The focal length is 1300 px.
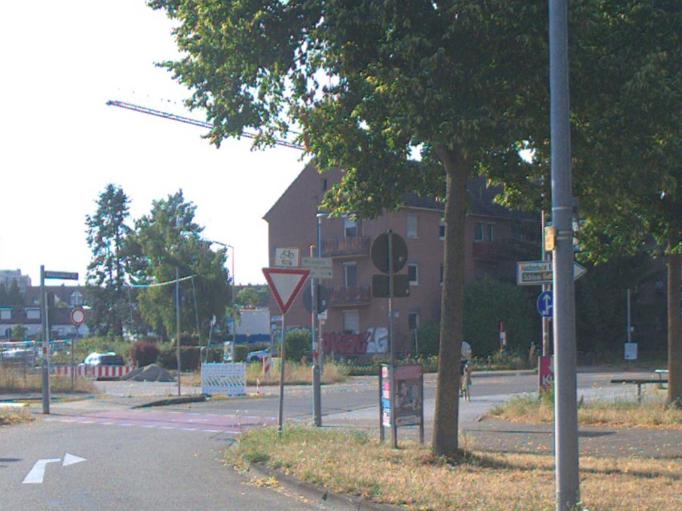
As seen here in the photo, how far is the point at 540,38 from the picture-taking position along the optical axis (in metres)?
13.1

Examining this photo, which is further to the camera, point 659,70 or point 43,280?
point 43,280

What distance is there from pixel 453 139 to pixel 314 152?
6136 millimetres

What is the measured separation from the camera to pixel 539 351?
70093mm

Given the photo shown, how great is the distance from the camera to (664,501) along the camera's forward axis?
11973 mm

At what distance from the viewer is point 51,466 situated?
17.7 m

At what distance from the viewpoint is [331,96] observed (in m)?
18.0

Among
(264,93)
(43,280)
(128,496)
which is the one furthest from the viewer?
(43,280)

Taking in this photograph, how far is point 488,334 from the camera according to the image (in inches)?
3027

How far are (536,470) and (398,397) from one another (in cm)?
447

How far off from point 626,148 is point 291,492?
198 inches

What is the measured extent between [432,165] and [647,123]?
631cm

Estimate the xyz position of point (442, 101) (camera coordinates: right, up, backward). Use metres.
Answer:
(0.99, 1.44, -12.98)

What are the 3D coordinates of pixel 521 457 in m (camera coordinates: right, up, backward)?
(2.30, -2.46, -16.56)

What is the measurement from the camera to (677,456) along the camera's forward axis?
1623 cm

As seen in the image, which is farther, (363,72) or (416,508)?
(363,72)

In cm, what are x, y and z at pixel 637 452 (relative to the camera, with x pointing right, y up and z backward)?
(403, -256, -1782)

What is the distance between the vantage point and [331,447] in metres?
19.1

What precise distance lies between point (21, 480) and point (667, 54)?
8.89 metres

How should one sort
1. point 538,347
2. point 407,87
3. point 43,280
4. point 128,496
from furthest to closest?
point 538,347 > point 43,280 > point 128,496 > point 407,87

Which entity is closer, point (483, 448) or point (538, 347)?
point (483, 448)

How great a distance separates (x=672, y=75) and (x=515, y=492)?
4637 mm

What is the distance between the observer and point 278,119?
1857 centimetres
